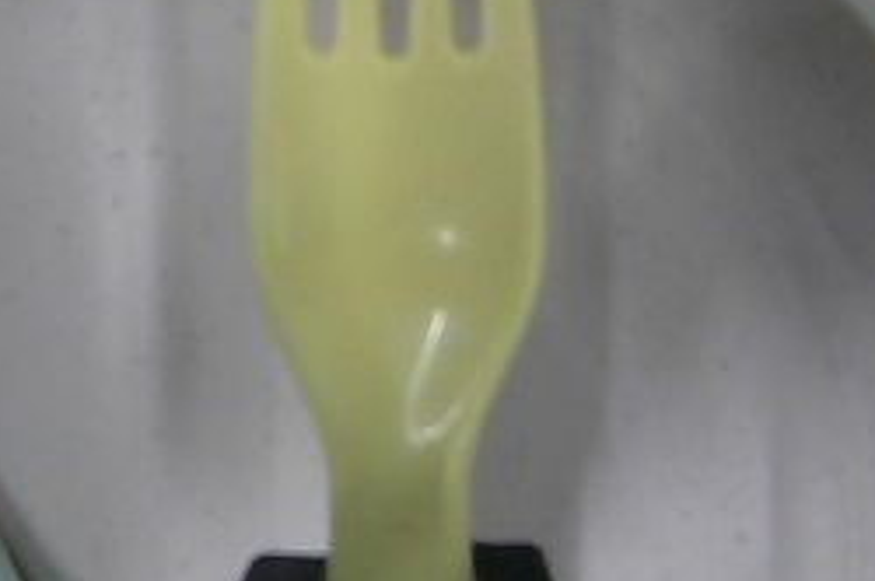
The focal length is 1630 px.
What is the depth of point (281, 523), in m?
0.18
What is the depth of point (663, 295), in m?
0.17
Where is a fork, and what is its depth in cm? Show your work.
Location: (397, 159)
Endpoints: (281, 339), (519, 339)
Apparent size = 519 − 281 = 238 px
Real size ≈ 2.2 cm
Depth = focal length × real size / apparent size = 1630 × 2.2 / 238 = 15.1 cm
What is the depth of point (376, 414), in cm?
15.0
